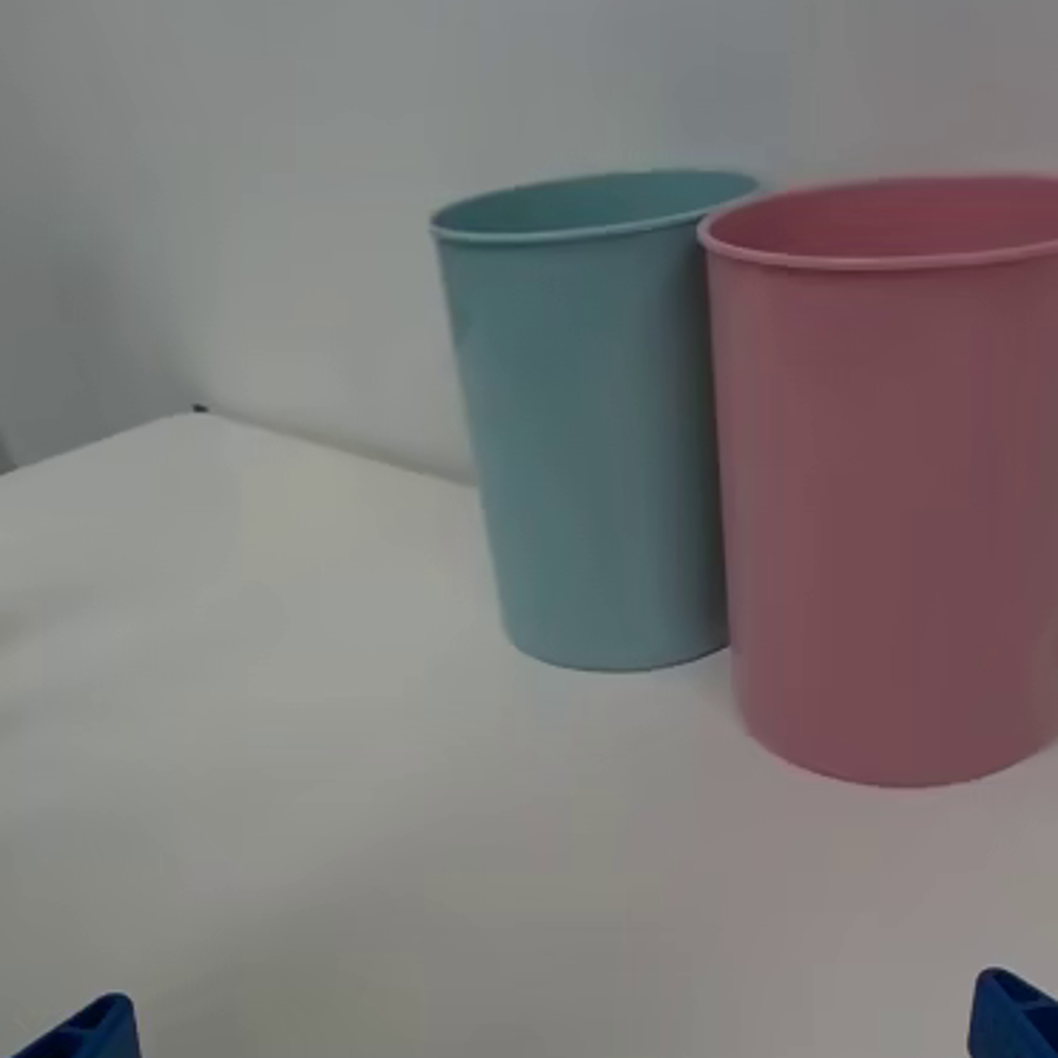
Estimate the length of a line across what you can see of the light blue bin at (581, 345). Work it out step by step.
Real span ≈ 26.5 cm
Opposite edges: (592, 177), (592, 666)
Apparent span = 666 − 177 = 489 px
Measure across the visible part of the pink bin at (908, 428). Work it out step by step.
Real span ≈ 26.3 cm
Opposite edges: (921, 180), (921, 783)
Apparent span = 783 − 180 = 603 px
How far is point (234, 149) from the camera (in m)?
0.864
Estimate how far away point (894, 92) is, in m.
0.496
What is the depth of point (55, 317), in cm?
123.6
